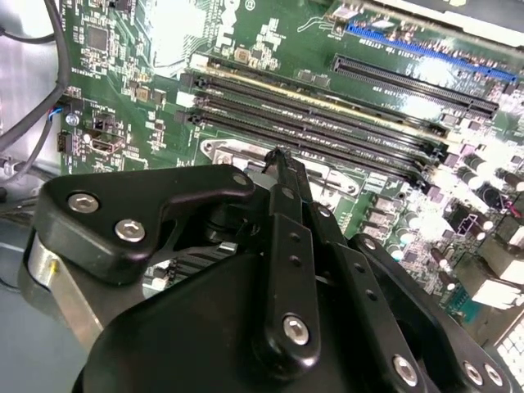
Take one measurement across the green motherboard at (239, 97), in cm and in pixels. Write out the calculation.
Real span ≈ 28.7 cm
Edge pixels: (66, 36), (517, 195)
Span in the image = √((517 − 66)² + (195 − 36)²) = 478 px
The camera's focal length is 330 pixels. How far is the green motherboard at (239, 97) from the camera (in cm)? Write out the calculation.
Distance = focal length × real span / span in the image = 330 × 28.7 / 478 = 19.8 cm
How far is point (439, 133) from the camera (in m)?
0.171
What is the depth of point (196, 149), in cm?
20.7
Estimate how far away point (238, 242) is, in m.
0.112
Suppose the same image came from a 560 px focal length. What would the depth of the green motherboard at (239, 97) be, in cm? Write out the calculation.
Distance = focal length × real span / span in the image = 560 × 28.7 / 478 = 33.6 cm
